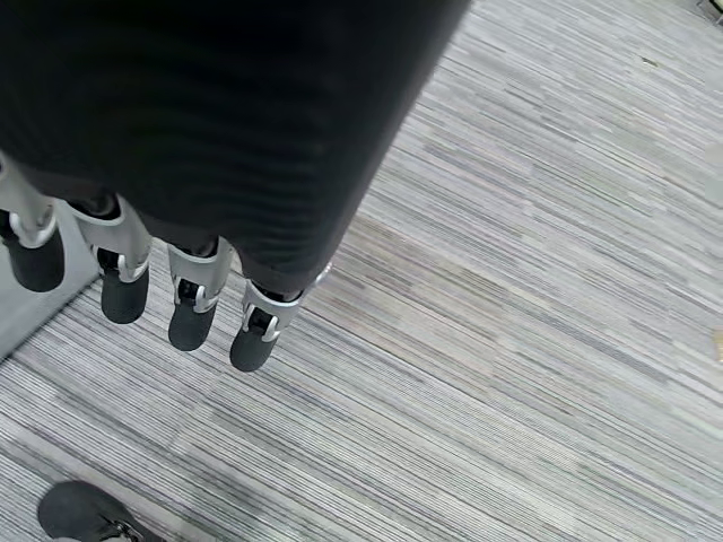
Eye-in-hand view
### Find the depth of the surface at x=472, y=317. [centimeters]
The camera is 64.4 cm from the surface at x=472, y=317.

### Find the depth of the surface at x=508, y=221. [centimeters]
The camera is 76.9 cm from the surface at x=508, y=221.

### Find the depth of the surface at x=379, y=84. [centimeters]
The camera is 5.2 cm from the surface at x=379, y=84.

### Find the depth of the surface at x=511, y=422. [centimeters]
The camera is 56.9 cm from the surface at x=511, y=422.

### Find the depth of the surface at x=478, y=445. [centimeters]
The camera is 54.5 cm from the surface at x=478, y=445.

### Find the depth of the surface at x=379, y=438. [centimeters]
The camera is 52.5 cm from the surface at x=379, y=438.

